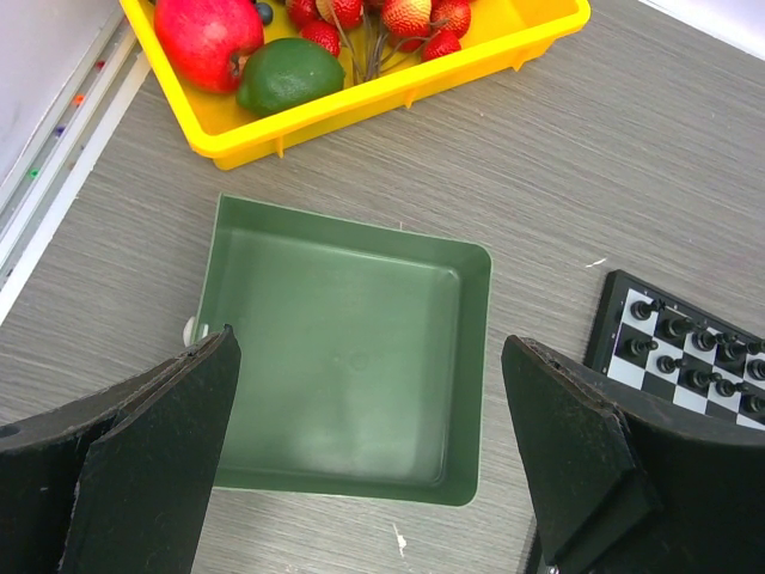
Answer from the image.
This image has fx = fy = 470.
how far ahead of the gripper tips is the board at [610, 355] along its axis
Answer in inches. 5 inches
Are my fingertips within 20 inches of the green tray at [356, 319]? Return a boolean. true
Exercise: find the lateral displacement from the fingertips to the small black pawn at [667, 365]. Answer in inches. right by 10 inches
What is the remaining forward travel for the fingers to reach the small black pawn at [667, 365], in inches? 5 inches
